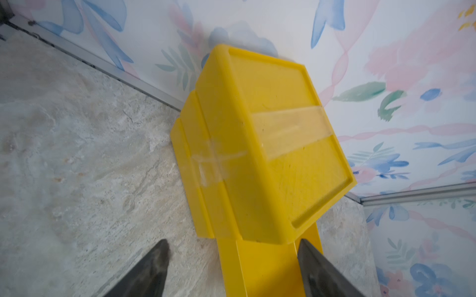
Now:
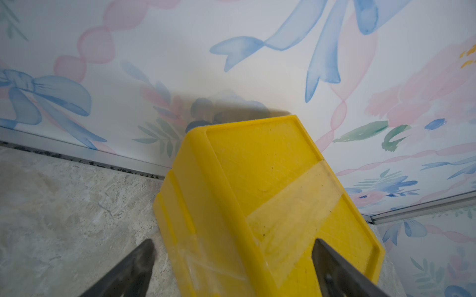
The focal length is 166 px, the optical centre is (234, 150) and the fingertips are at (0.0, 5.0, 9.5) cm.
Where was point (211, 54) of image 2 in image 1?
out of view
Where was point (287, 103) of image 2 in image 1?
[294, 49]
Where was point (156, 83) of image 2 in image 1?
[183, 5]
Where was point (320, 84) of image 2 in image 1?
[326, 29]
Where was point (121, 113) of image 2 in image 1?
[149, 33]
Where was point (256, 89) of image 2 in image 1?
[269, 27]
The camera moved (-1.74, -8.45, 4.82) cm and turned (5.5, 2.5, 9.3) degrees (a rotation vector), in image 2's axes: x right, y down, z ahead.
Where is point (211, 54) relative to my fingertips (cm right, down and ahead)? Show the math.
Same point in image 1: out of view, so can't triangulate
Depth by eye ~ 19.5 cm
Right of the camera ~ -2.8 cm
Down from the camera ~ -10.6 cm
From the fingertips = (right, down, depth) - fingertips = (-2.8, -10.6, 19.5) - (0.0, 5.0, 9.5) = (-2.8, -15.6, 10.0) cm
Would closing now pinch that exact spot? no
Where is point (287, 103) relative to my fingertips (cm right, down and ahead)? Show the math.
Same point in image 1: (294, 49)
Lens distortion: small, but non-square pixels can throw off triangulation
Depth by eye ~ 25.5 cm
Right of the camera ~ 8.0 cm
Down from the camera ~ -6.8 cm
From the fingertips = (right, down, depth) - fingertips = (8.0, -6.8, 25.5) - (0.0, 5.0, 9.5) = (8.0, -11.8, 16.0) cm
Would closing now pinch that exact spot? no
